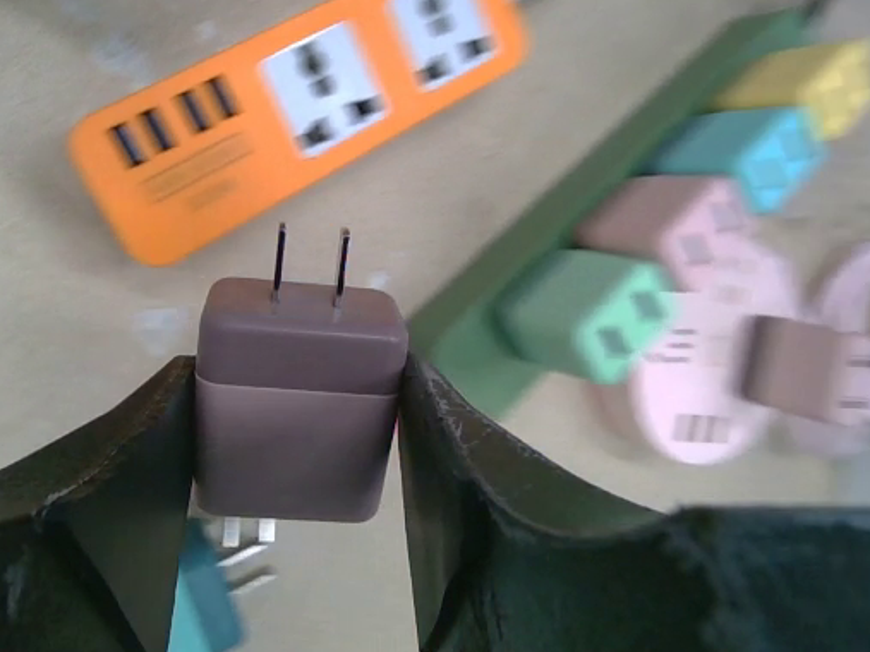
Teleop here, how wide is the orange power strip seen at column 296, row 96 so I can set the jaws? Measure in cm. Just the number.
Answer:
4.8
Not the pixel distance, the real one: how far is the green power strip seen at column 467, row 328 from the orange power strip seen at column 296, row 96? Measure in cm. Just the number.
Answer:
10.5
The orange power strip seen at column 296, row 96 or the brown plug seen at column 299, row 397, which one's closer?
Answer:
brown plug
